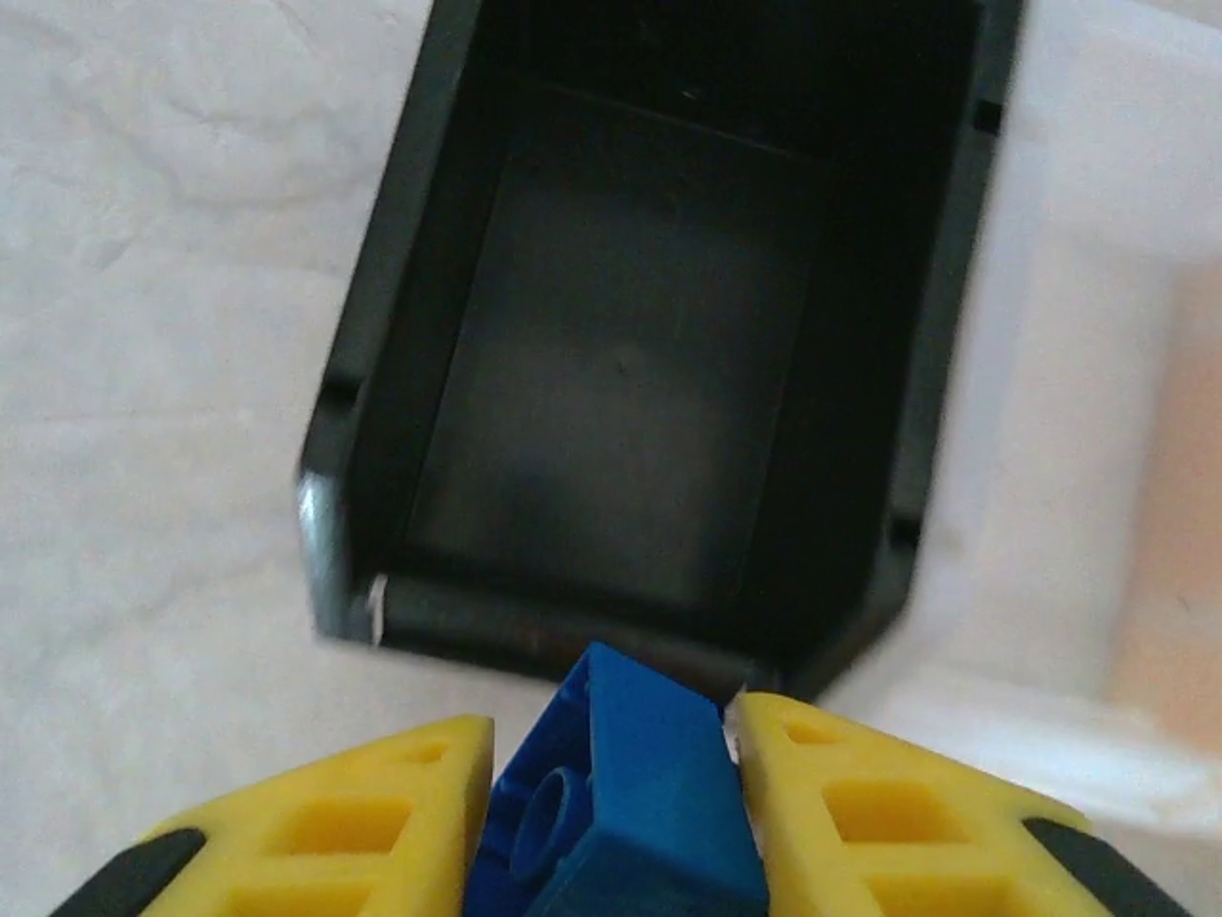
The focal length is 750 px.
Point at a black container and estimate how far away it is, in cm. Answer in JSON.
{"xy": [650, 383], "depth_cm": 22.2}
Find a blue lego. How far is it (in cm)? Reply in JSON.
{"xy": [621, 774], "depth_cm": 6.6}
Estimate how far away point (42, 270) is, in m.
0.210
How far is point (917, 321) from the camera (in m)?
0.153
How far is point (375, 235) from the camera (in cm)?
14.1
